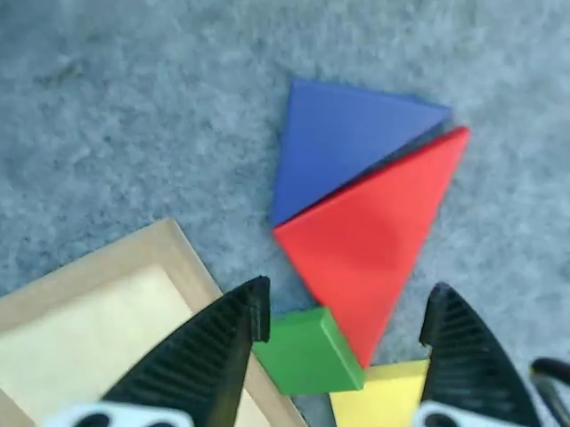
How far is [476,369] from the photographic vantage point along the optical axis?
3.36 inches

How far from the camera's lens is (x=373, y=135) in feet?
0.39

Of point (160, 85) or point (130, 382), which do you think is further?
point (160, 85)

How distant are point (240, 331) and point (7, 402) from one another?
0.473 ft

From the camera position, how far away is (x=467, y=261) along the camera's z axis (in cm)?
14.1

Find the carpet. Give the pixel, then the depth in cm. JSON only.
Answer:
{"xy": [134, 106], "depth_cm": 12.7}

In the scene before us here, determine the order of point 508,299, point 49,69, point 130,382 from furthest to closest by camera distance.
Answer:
point 508,299 → point 49,69 → point 130,382

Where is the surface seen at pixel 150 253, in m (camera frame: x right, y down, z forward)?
(-0.049, 0.014, 0.136)

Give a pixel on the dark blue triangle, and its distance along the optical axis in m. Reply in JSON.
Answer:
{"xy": [343, 141], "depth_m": 0.119}

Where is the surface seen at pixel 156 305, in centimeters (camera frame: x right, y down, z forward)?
(-5.1, 3.4, 14.8)

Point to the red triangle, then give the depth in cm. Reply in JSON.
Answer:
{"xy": [375, 232], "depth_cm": 12.9}

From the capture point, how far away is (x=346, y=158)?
0.12 m

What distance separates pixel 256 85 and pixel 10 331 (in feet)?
0.45

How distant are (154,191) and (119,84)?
0.117 feet

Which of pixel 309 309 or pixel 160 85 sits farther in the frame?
pixel 309 309

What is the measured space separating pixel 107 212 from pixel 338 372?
99 millimetres

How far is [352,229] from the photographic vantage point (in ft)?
0.43

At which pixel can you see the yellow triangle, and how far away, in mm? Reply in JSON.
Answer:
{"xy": [378, 396], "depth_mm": 157}

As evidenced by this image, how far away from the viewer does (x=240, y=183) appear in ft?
0.44

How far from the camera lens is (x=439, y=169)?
12.1 centimetres

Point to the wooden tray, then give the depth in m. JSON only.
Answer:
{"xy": [108, 268], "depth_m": 0.138}

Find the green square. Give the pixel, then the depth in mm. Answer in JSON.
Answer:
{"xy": [307, 352], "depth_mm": 145}

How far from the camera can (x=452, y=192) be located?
133 mm
